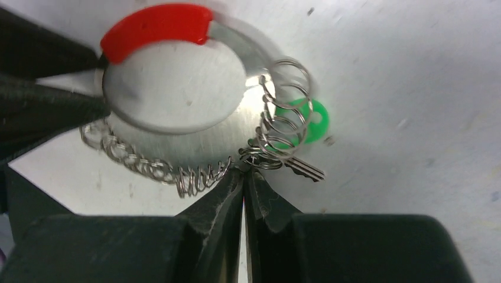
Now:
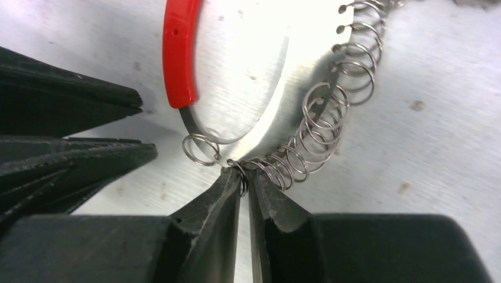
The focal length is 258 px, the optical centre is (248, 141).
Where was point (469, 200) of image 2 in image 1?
hidden
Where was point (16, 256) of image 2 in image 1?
on the gripper
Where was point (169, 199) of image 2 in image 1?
[136, 198]
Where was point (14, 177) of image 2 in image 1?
moved
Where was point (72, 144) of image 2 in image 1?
moved
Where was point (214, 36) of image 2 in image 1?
[155, 64]
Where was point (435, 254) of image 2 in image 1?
on the gripper
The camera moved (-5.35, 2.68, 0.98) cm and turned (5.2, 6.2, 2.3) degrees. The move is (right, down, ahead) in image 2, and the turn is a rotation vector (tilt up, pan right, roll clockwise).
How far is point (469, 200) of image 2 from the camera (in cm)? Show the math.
Same point in image 1: hidden, so can't triangulate
Estimated depth ≈ 12.5 cm
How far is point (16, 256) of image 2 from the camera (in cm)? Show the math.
Same point in image 1: it moves with the camera, so can't triangulate
Estimated depth ≈ 3.1 cm
